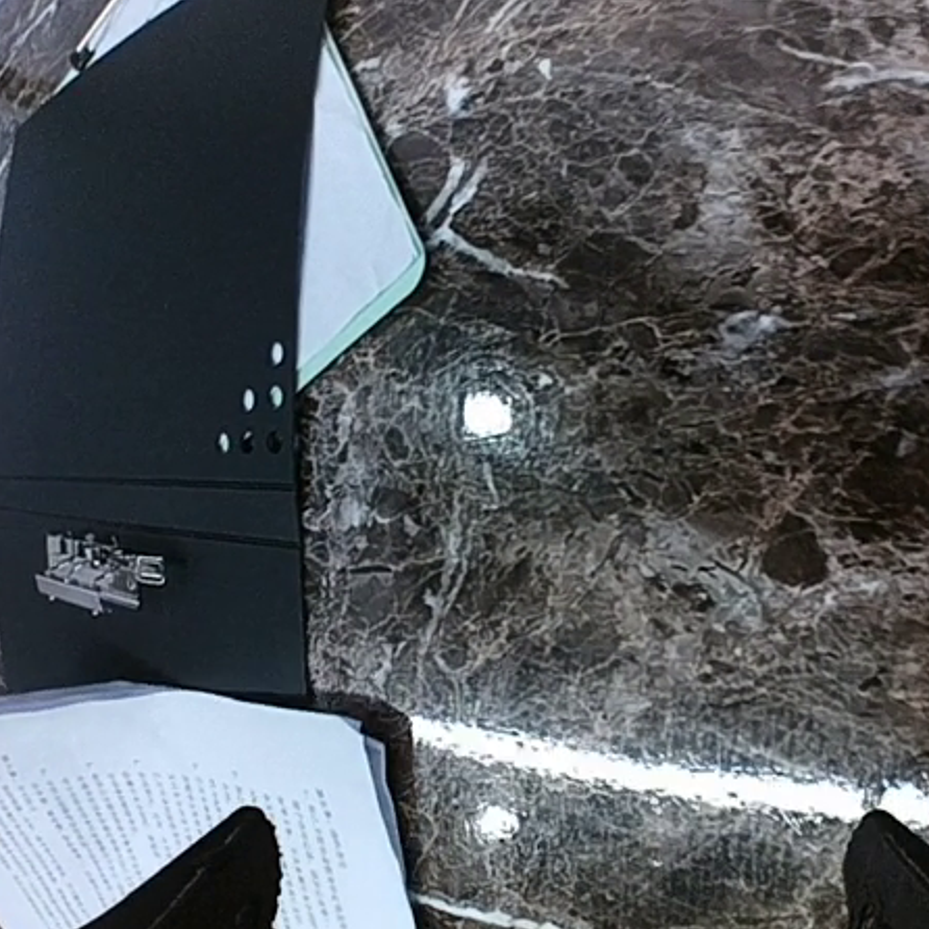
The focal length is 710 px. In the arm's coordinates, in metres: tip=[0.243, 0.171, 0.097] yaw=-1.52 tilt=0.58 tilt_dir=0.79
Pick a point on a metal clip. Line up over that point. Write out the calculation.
Metal clip: at (88, 573)
Going straight down, the gripper lands at: (708, 693)
Error right in the image ≈ -0.267 m
Error up in the image ≈ 0.015 m
Image right, in the arm's axes = (cos(yaw), sin(yaw)) = (cos(-1.52), sin(-1.52)) = (0.051, -0.999)
Image up, in the arm's axes = (-sin(yaw), cos(yaw)) = (0.999, 0.051)
Move = error right × image right + error up × image up = -0.267 × (0.051, -0.999) + 0.015 × (0.999, 0.051) = (0.001, 0.267) m
Goal = tip + move = (0.243, 0.171) + (0.001, 0.267) = (0.244, 0.438) m
Distance to move = √(0.001² + 0.267²) = 0.267 m
Lined up before moving (within 0.02 m)? 0.267 ≥ 0.02, so no
